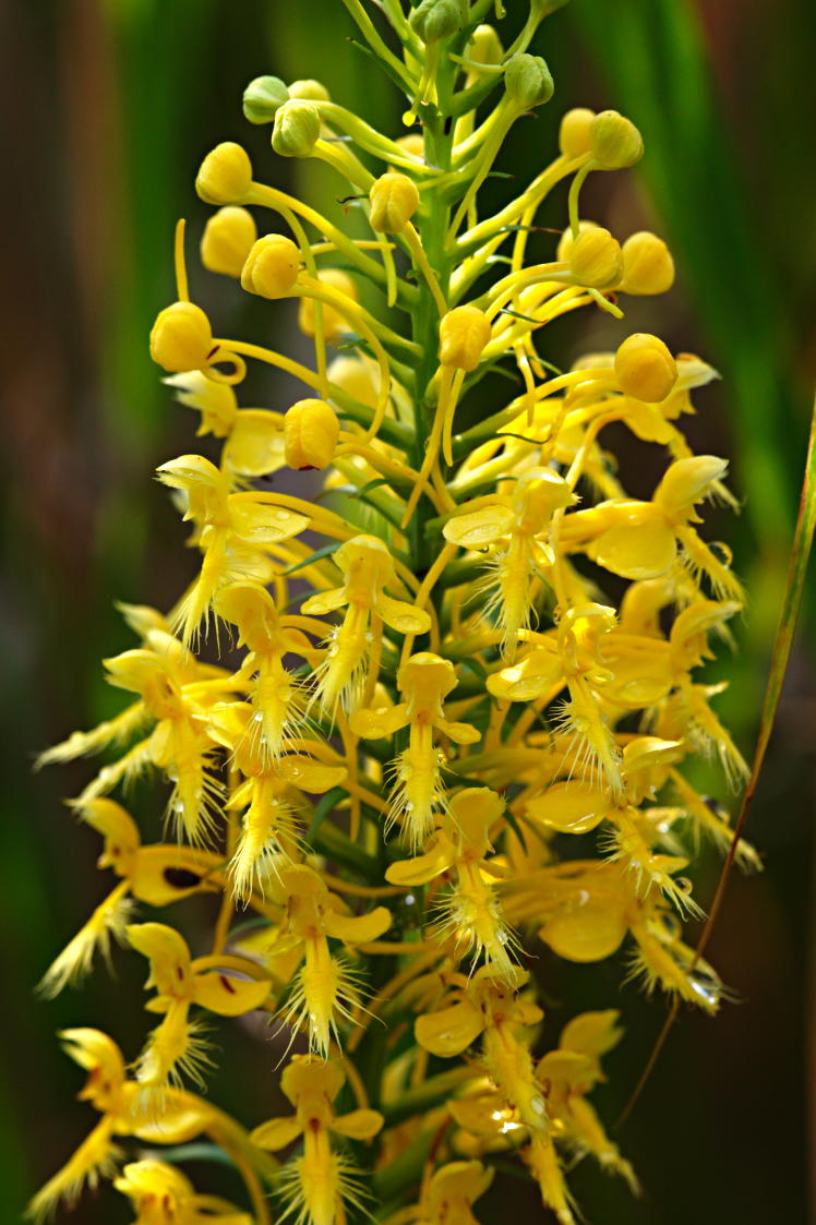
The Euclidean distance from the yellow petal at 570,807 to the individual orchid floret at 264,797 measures 3 cm.
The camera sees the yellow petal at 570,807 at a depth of 21 cm.
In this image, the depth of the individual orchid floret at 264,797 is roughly 20 cm.
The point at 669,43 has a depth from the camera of 25 cm.
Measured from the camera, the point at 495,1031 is 21 cm away.
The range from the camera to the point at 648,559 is 21 cm.
